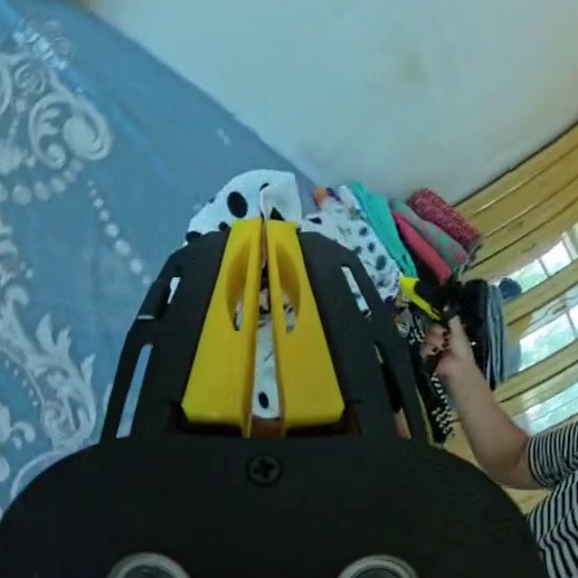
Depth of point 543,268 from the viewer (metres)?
1.561 metres
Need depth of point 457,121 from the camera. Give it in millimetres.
1128 millimetres
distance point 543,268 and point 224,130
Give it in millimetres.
1953 millimetres
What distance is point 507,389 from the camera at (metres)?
1.628 metres
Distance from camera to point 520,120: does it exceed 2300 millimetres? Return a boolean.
false
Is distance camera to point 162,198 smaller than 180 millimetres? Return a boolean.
false
